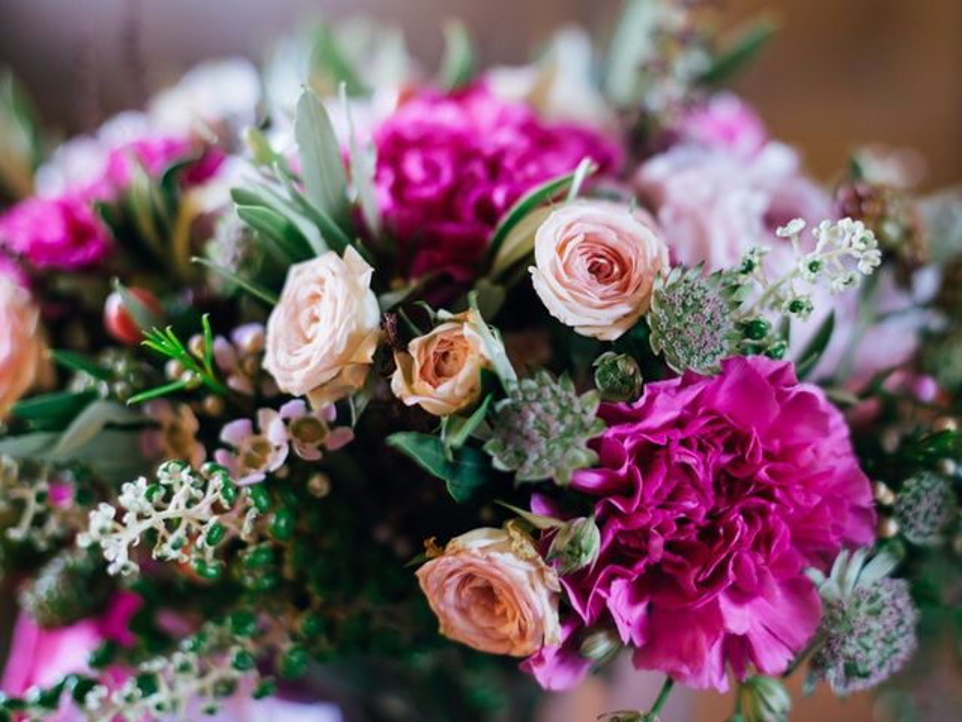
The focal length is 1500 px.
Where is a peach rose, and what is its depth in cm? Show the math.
Location: (323, 328)
Edge pixels: (307, 396), (347, 248)
Span in pixels = √((347 - 307)² + (396 - 248)²) = 153 px
True span ≈ 3.3 cm
Distance = focal length × true span / span in pixels = 1500 × 3.3 / 153 = 32.4 cm
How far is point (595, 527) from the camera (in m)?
0.314
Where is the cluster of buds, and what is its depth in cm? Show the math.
Location: (173, 518)
Edge pixels: (78, 537), (256, 503)
Span in pixels = √((256 - 78)² + (537 - 503)²) = 181 px
True span ≈ 3.9 cm
Distance = focal length × true span / span in pixels = 1500 × 3.9 / 181 = 32.3 cm
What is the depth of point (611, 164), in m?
0.397
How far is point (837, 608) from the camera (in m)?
0.333
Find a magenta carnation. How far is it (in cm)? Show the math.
Location: (714, 522)
Edge pixels: (561, 685), (792, 369)
Span in pixels = √((792 - 561)² + (685 - 369)²) = 391 px
True span ≈ 8.4 cm
Distance = focal length × true span / span in pixels = 1500 × 8.4 / 391 = 32.2 cm
